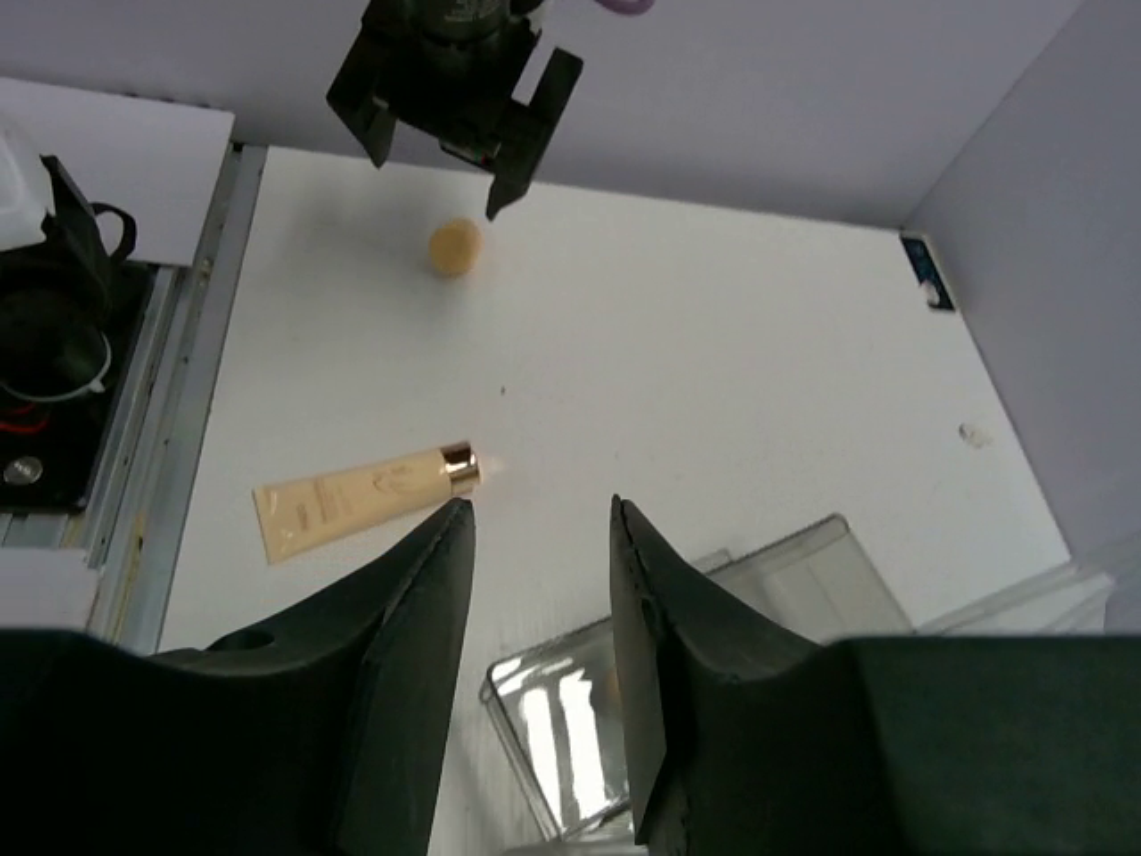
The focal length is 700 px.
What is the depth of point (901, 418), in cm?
63.7
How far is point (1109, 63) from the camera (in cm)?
59.5
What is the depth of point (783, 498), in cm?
56.0
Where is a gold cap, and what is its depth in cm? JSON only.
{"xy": [460, 464], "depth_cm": 47.6}
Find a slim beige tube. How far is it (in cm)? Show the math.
Location: (303, 512)
Endpoints: (260, 526), (478, 478)
Size in the image = √((478 − 260)² + (526 − 478)²) = 223 px
True size ≈ 14.4 cm
Depth = focal length × true size ÷ size in the image = 700 × 14.4 ÷ 223 = 45.2 cm
